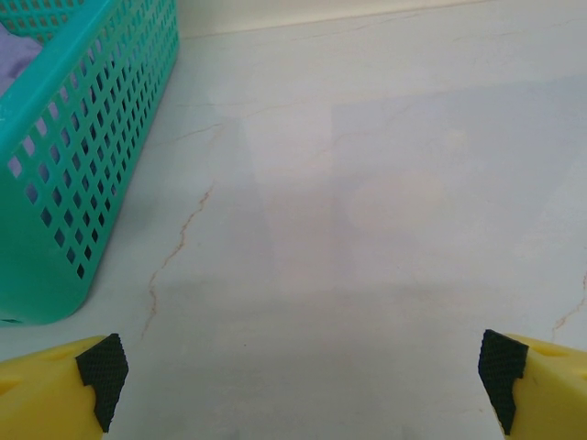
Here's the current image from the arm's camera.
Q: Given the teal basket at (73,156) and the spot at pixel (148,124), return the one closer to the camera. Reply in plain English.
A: It's the teal basket at (73,156).
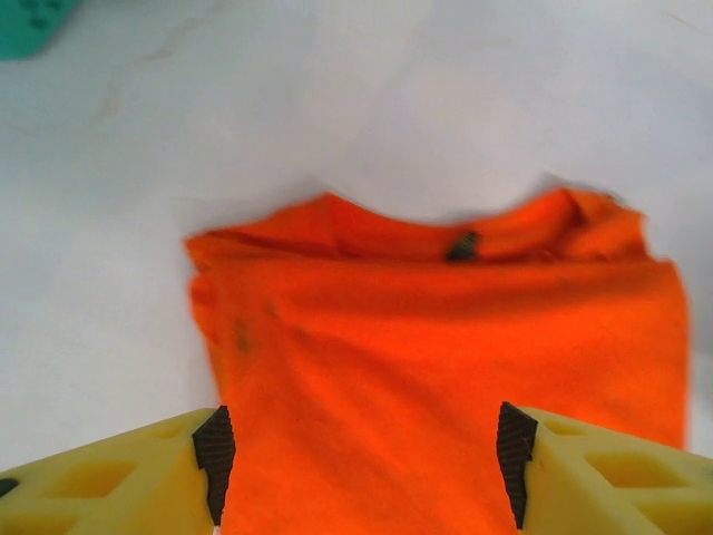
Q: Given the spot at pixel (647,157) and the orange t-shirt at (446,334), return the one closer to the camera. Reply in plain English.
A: It's the orange t-shirt at (446,334).
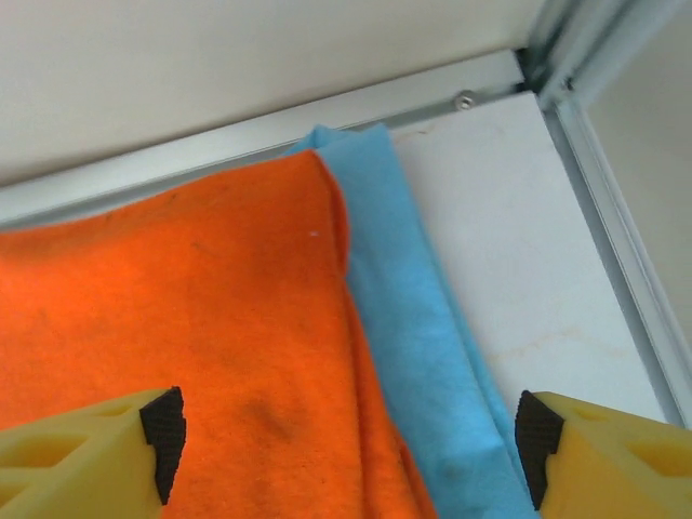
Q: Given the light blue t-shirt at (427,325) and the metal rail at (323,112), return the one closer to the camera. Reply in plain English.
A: It's the light blue t-shirt.
